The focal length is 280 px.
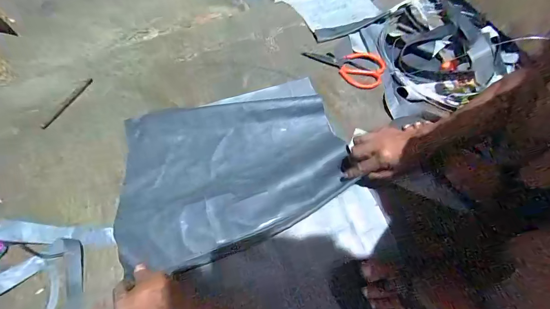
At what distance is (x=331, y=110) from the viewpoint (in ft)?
2.133

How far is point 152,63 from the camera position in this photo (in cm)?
68.6

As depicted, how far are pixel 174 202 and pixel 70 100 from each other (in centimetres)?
35.6

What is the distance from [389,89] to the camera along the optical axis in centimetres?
64.9

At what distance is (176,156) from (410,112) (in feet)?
1.680

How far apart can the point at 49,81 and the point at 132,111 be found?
186 millimetres

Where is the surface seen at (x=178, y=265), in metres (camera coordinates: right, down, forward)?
(-0.170, 0.196, 0.490)

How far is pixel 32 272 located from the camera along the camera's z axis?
483 mm

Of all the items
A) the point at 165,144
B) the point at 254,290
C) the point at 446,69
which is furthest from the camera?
the point at 446,69

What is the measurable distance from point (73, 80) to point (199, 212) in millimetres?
457

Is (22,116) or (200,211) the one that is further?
(22,116)

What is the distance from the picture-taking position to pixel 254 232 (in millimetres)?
510

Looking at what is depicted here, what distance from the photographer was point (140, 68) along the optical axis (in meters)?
0.682

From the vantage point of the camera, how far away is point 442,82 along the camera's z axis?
0.634 m

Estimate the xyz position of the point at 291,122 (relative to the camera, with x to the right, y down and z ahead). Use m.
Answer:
(0.036, -0.070, 0.609)

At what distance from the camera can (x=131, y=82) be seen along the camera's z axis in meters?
0.677

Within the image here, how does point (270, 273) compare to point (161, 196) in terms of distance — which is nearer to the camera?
point (270, 273)

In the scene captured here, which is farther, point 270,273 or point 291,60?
point 291,60

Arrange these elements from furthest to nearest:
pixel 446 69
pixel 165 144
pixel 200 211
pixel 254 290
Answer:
pixel 446 69, pixel 165 144, pixel 200 211, pixel 254 290

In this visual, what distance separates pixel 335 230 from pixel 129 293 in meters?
0.426

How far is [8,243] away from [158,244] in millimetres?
260

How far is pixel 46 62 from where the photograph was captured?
83.9 cm

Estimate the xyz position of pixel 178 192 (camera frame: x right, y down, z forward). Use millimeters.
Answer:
(-189, 74, 548)
